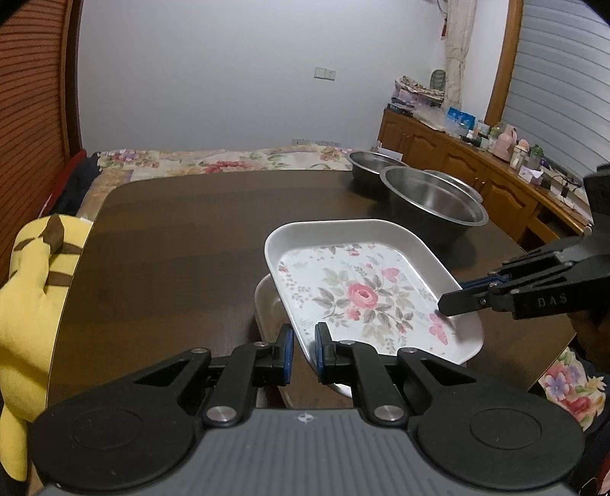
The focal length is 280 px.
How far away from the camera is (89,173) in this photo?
2.701 ft

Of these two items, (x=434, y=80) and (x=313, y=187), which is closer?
(x=313, y=187)

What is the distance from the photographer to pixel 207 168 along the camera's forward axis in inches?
43.31

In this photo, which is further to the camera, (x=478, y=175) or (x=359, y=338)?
(x=478, y=175)

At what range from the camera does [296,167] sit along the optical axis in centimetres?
123.2

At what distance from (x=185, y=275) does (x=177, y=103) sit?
6.347ft

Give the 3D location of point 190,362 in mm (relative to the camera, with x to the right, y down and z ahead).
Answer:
(-39, 31, 84)

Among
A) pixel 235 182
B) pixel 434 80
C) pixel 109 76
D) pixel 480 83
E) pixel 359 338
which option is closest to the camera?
pixel 359 338

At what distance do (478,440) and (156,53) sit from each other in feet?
7.200

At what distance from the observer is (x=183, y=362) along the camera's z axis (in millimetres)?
85

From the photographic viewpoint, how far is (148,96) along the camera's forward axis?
1.473 m

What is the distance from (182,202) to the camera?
1.173 feet

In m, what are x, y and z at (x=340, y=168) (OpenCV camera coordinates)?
(0.145, -0.473, 1.299)

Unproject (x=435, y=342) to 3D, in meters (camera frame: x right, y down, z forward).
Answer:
(0.091, 0.054, 0.190)

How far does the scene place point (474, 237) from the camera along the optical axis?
1.379 feet

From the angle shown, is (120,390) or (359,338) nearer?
(120,390)

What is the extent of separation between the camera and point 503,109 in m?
1.482

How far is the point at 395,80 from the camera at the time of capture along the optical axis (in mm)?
1945

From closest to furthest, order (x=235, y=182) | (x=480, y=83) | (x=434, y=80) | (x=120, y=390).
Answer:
1. (x=120, y=390)
2. (x=235, y=182)
3. (x=480, y=83)
4. (x=434, y=80)

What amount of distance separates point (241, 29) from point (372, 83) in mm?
1119

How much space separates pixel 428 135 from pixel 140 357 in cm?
204.6

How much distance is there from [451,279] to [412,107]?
83.42 inches

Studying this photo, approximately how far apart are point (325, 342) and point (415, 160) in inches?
81.58
